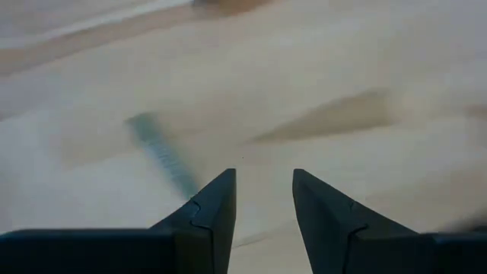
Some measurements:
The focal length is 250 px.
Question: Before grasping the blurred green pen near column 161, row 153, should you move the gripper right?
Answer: no

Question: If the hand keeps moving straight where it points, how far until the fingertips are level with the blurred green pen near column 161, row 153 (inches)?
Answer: approx. 2.6 in

